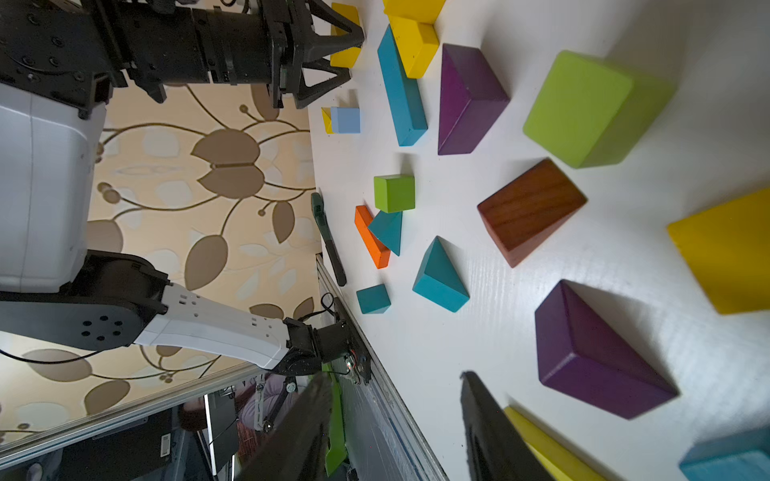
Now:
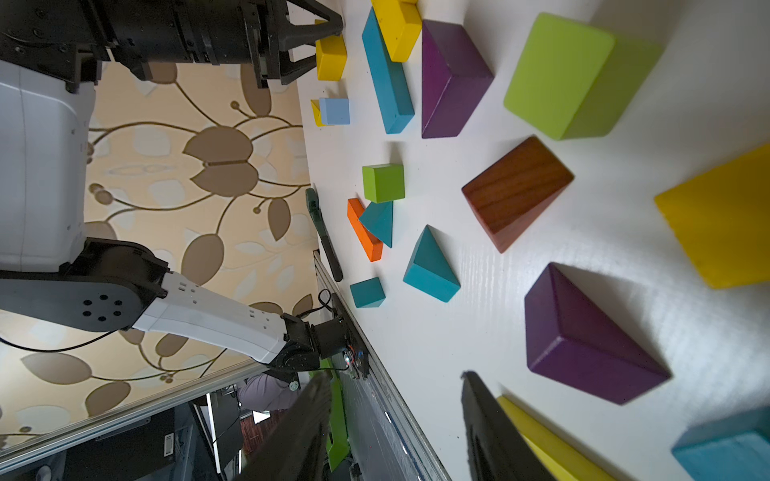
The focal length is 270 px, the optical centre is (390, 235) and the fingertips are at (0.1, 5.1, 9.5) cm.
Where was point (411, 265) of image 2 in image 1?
[421, 275]
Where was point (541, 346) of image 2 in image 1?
[553, 361]
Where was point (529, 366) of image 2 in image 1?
[540, 380]
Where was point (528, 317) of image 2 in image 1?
[538, 331]
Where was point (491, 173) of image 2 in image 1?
[506, 192]
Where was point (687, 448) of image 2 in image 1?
[695, 463]
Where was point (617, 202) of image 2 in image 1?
[629, 227]
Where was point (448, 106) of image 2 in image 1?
[465, 125]
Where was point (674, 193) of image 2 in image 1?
[686, 223]
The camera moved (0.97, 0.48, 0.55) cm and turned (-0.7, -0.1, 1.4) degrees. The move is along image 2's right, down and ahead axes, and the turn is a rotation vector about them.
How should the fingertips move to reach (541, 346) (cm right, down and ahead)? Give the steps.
In image 1: (553, 361)
Lens distortion: small
With the camera's turn undone = (553, 361) rotated by (0.7, 0.1, -1.4) degrees = (556, 353)
Parallax in x = 556 − 541 = 15 px
Pixels from centre = 556 − 390 = 166 px
Depth = (focal length × move right − pixels from centre × move ahead) ÷ parallax = (270 × 0.97 − 166 × 0.55) ÷ 15 = (261.9 − 91.3) ÷ 15 = 170.6 ÷ 15 = 11.4 cm
Right of the camera ≈ 6.3 cm
Down from the camera ≈ 4.4 cm
Offset = (right, down, depth) − fingertips = (6.3, 4.4, 11.4) − (0.1, 5.1, 9.5) = (6.2, -0.7, 1.9) cm
Would the fingertips close on that exact spot? no
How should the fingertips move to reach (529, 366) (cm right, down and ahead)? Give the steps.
In image 1: (540, 380)
Lens distortion: small
With the camera's turn undone = (540, 380) rotated by (0.7, 0.1, -1.4) degrees = (543, 372)
Parallax in x = 543 − 529 = 14 px
Pixels from centre = 543 − 390 = 153 px
Depth = (focal length × move right − pixels from centre × move ahead) ÷ parallax = (270 × 0.97 − 153 × 0.55) ÷ 14 = (261.9 − 84.15) ÷ 14 = 177.75 ÷ 14 = 12.7 cm
Right of the camera ≈ 6.5 cm
Down from the camera ≈ 5.8 cm
Offset = (right, down, depth) − fingertips = (6.5, 5.8, 12.7) − (0.1, 5.1, 9.5) = (6.4, 0.7, 3.2) cm
Would the fingertips close on that exact spot? no
